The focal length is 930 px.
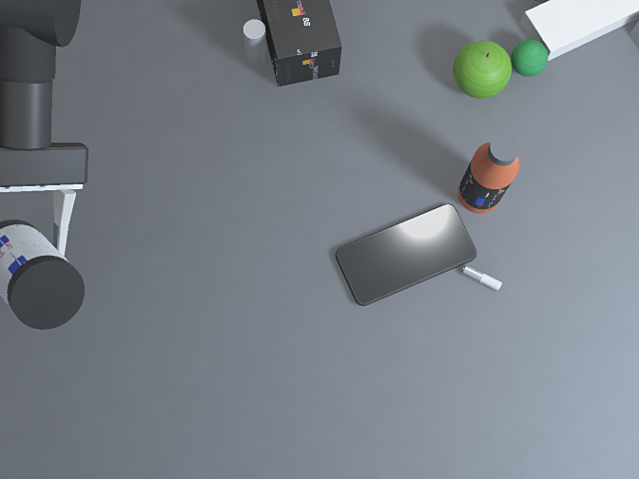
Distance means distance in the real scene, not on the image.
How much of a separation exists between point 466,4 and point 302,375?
19.60 inches

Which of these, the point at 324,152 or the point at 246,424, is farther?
the point at 324,152

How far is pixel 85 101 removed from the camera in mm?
1090

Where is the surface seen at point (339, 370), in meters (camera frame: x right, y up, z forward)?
(0.022, -0.141, 1.007)

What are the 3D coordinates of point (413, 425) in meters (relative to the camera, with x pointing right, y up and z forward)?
(0.100, -0.198, 0.992)

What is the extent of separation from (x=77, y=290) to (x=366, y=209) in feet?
1.14

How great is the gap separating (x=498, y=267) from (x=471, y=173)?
0.397 ft

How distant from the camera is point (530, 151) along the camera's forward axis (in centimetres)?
108.8

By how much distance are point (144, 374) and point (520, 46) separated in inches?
22.40

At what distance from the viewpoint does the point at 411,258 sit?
1.04m

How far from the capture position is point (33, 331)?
1.01 meters

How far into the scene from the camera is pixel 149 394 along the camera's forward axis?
3.257 ft

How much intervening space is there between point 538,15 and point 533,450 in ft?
1.66

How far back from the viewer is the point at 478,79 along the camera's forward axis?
3.462 ft

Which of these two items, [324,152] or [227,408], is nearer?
[227,408]

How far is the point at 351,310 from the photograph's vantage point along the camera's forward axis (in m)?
1.03

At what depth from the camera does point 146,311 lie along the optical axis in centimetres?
101.9

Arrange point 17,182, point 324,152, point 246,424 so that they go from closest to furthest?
point 17,182 < point 246,424 < point 324,152

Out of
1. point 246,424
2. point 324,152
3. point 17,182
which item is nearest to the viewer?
point 17,182

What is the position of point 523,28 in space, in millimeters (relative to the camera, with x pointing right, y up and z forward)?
(247, 257, 1133)

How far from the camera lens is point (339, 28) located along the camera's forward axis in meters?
1.13

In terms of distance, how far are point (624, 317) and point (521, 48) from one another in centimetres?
32.9
